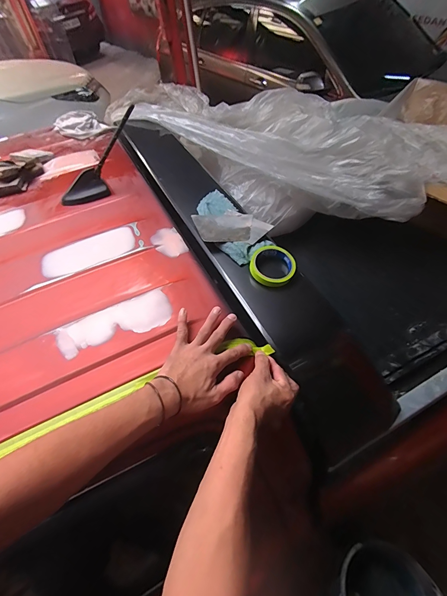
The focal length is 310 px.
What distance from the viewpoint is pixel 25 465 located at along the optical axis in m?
0.301

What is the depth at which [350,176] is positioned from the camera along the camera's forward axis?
1027mm

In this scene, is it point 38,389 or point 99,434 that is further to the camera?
point 38,389

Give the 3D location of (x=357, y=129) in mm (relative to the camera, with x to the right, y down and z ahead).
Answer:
(439, -549, 1004)

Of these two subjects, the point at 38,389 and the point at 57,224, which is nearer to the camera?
the point at 38,389

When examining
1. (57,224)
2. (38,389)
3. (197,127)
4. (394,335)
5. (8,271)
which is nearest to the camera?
(38,389)

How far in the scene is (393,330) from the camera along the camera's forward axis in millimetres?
988

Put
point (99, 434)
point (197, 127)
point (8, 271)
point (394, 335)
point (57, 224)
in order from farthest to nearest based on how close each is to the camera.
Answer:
point (197, 127)
point (394, 335)
point (57, 224)
point (8, 271)
point (99, 434)

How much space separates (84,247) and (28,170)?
396mm

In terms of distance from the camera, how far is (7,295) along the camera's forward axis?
0.635 meters

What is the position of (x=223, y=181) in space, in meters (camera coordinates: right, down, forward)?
(-0.001, -0.442, 1.167)

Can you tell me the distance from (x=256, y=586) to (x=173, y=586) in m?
0.809

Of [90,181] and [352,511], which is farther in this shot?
[352,511]

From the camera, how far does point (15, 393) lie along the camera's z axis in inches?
20.11

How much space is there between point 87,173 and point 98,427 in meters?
0.671

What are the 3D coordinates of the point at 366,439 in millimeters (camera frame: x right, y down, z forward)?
(364, 359, 782)

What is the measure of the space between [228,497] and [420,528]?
213.8 cm

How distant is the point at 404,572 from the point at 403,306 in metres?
0.842

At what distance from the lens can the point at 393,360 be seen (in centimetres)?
92.1

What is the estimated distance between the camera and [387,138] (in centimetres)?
96.9

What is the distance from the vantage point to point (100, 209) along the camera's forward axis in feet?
2.564

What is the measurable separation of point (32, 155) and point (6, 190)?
6.87 inches

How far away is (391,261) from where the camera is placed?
1.142 metres
